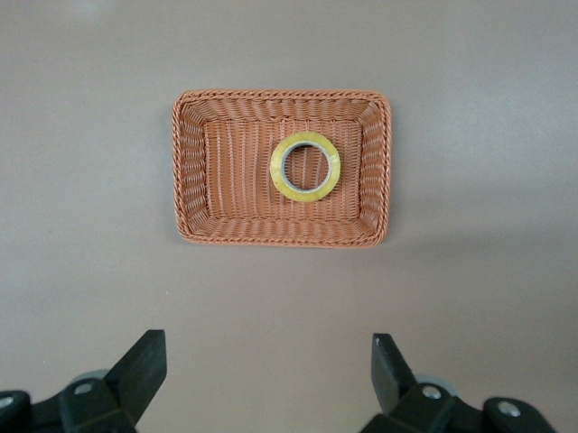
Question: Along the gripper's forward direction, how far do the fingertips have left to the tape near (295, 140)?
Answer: The approach-axis offset between the TCP and the tape is 16.0 inches.

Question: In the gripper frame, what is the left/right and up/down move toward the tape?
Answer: You point straight at the tape after moving 0.6 inches to the right and 6.1 inches up.

